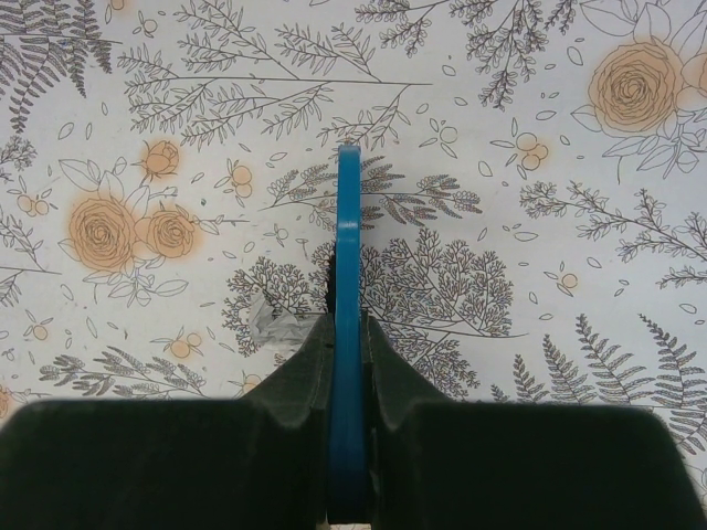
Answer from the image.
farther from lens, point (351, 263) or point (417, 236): point (417, 236)
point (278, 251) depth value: 231 mm
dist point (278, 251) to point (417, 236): 73 mm
